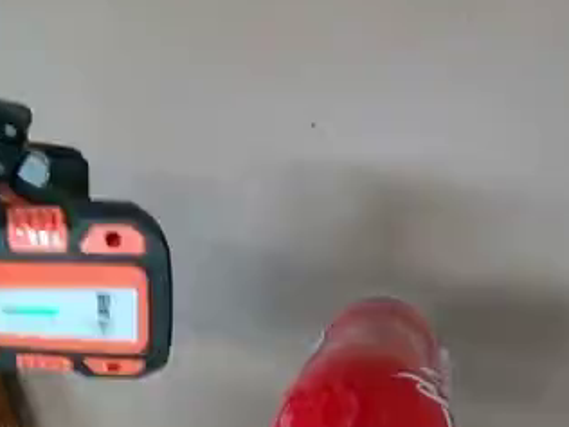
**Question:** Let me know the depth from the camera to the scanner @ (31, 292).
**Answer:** 11.2 inches.

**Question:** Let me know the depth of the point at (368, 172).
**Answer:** 19.0 inches.

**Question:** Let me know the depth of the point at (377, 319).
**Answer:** 8.1 inches.

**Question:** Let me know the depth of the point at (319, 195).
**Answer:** 20.1 inches.

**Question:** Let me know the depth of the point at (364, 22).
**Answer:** 19.3 inches.

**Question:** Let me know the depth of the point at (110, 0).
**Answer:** 27.3 inches.

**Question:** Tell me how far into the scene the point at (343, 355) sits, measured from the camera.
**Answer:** 7.1 inches.

